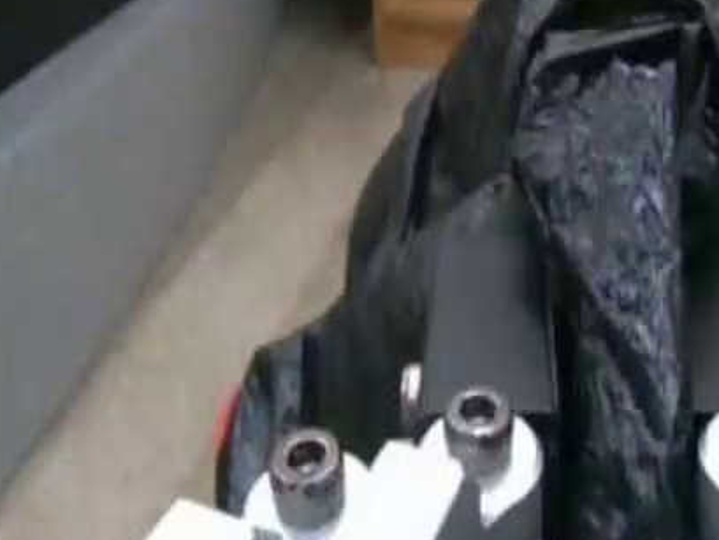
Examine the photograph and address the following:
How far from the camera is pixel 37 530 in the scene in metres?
0.643

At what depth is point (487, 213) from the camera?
121 mm

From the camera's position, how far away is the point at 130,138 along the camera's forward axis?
790mm

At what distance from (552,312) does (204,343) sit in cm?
69.3

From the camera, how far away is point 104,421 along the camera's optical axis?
717mm

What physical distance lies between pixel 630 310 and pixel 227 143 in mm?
957

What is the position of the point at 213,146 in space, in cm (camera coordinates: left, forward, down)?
(15.6, 98.0, -10.3)

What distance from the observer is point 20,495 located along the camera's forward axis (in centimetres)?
66.6

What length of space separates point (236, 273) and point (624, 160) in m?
0.763

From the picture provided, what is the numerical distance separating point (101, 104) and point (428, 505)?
707 millimetres

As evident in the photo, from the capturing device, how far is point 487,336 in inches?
4.12

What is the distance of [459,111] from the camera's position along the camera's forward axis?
0.479 feet

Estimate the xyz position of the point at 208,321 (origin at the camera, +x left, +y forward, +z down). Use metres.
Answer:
(0.130, 0.797, 0.032)

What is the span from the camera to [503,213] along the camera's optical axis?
12.0 centimetres

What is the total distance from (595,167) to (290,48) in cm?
116.4

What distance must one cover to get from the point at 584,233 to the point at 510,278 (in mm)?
14

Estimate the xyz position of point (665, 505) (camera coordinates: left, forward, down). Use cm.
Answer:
(-3.2, 8.8, 1.9)

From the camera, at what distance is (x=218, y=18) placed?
0.978 meters
